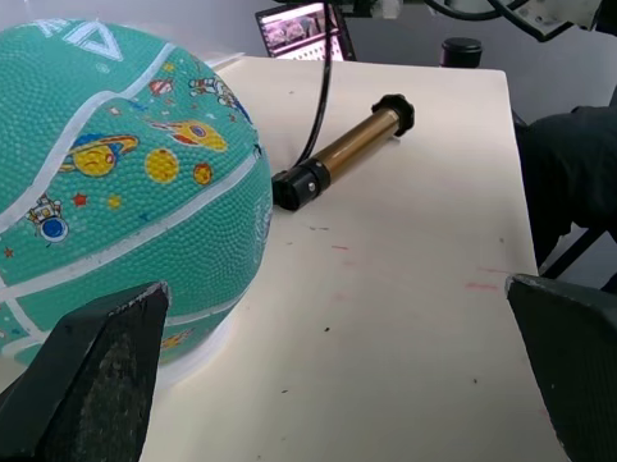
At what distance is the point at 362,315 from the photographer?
297mm

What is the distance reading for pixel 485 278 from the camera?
0.330 meters

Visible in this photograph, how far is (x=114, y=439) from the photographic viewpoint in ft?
0.228

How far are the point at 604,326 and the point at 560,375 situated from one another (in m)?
0.016

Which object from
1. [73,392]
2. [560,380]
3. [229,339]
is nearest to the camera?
[73,392]

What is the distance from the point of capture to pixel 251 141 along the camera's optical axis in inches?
8.71

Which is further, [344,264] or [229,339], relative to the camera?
[344,264]

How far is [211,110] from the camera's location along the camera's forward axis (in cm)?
20.8

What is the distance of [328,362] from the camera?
0.873 ft

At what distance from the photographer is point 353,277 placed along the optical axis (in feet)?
1.076

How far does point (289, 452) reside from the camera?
0.222 metres

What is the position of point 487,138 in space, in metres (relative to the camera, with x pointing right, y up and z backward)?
(0.183, 0.094, -0.526)

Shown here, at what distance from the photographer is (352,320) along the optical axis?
11.54 inches

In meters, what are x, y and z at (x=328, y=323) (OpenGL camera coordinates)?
(0.011, -0.053, -0.292)

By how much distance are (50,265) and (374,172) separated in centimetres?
33.2

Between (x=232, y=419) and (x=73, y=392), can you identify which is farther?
(x=232, y=419)

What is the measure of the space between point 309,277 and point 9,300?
0.615 ft

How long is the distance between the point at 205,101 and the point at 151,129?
0.042 metres

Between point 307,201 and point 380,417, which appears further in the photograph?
point 307,201

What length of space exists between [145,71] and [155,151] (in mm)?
52

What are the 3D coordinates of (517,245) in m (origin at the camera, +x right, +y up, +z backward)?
(0.149, -0.010, -0.364)

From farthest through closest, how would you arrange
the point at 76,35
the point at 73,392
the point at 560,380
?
the point at 76,35 → the point at 560,380 → the point at 73,392
